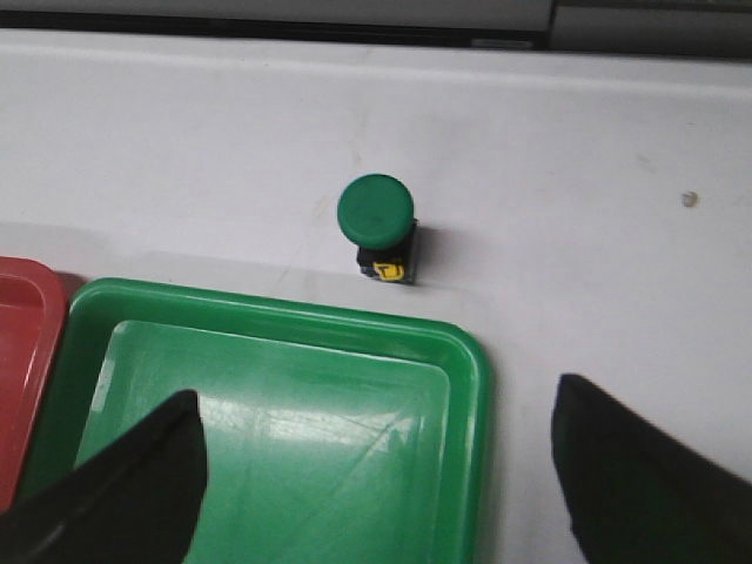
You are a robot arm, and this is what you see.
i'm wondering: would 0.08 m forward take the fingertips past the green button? No
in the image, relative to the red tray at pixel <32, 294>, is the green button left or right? Right
